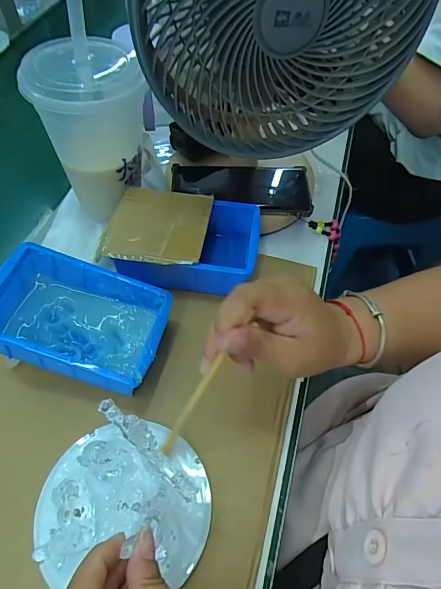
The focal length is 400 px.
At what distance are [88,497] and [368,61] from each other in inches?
15.97

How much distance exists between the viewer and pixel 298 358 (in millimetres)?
268

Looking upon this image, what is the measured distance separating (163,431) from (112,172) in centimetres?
26.5

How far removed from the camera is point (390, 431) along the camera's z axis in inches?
8.86

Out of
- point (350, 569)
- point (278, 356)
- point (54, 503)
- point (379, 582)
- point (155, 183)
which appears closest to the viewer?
point (379, 582)

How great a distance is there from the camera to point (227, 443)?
339 mm

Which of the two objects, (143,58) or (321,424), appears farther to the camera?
(321,424)

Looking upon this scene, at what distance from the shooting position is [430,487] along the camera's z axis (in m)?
0.190

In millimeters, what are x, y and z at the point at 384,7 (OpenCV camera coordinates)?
(121, -212, 296)

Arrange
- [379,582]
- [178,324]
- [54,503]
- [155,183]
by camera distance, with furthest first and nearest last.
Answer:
[155,183]
[178,324]
[54,503]
[379,582]

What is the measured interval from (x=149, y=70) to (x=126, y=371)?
246 millimetres

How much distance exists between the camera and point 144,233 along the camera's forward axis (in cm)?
40.0

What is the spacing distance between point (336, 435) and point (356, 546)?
0.648 ft

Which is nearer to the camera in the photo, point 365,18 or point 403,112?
point 365,18

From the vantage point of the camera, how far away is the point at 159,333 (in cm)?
34.4

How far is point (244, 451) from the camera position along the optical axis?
340mm

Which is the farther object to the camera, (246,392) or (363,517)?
(246,392)

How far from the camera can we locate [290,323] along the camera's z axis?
0.856ft

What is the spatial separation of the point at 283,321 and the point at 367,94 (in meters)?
0.222

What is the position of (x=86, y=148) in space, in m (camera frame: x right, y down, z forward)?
(-0.131, -0.142, 0.393)

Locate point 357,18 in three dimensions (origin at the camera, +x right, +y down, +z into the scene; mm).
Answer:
(102, -206, 300)

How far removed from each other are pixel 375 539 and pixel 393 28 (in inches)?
13.65

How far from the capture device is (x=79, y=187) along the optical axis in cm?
45.3
